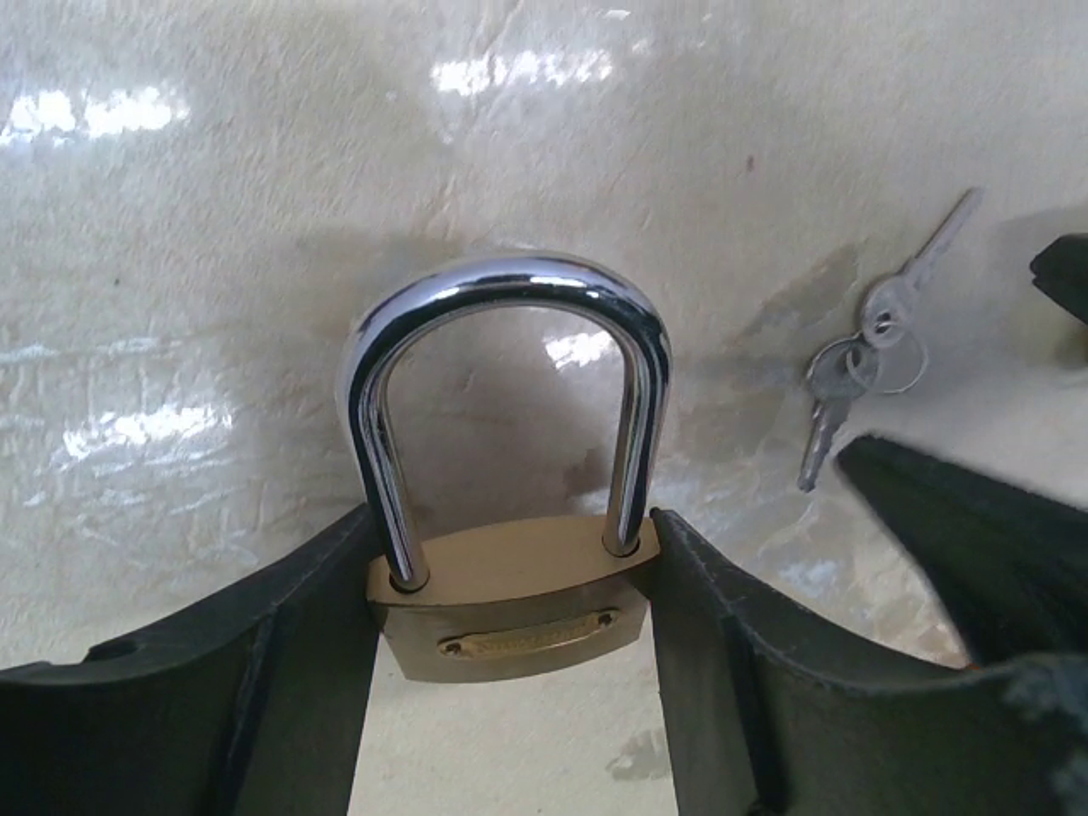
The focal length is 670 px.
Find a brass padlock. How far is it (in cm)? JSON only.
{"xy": [531, 595], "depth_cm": 11.4}
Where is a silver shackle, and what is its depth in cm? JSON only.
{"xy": [538, 279], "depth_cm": 7.4}
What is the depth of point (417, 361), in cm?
13.9
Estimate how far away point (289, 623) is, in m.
0.085
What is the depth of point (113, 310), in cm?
12.0
